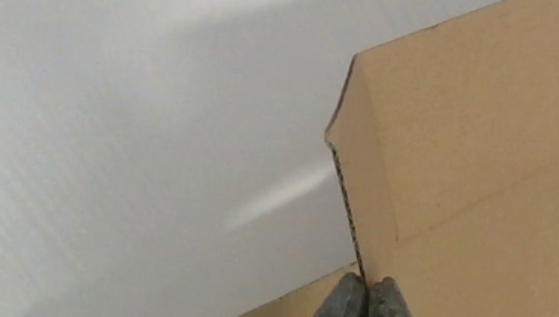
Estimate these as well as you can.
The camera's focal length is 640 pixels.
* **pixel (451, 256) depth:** 21.4 centimetres
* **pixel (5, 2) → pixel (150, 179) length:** 7.1 centimetres
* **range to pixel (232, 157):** 23.4 centimetres
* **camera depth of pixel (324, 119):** 24.4 centimetres
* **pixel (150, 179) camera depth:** 22.6 centimetres
